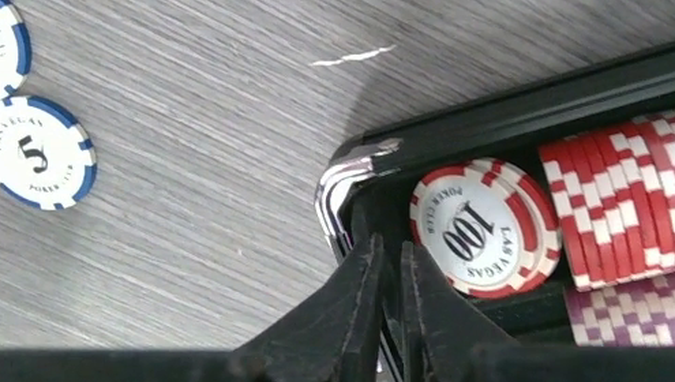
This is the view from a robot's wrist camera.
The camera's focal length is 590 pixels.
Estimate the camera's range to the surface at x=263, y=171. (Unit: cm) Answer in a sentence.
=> The estimated depth of the surface at x=263, y=171 from the camera is 19.5 cm.
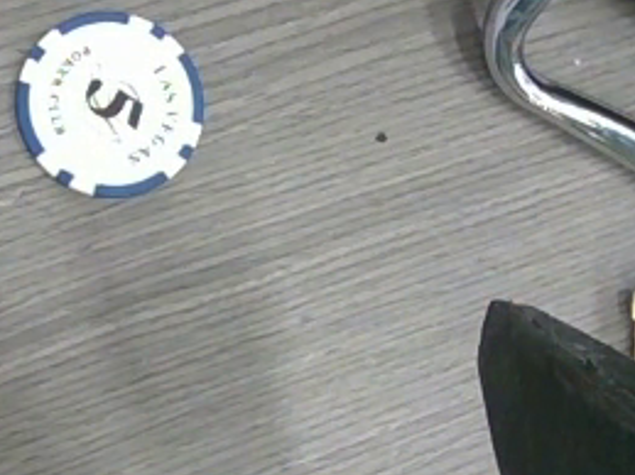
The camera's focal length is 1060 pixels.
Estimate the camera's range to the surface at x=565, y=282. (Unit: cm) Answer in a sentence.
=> The estimated depth of the surface at x=565, y=282 from the camera is 25.8 cm.
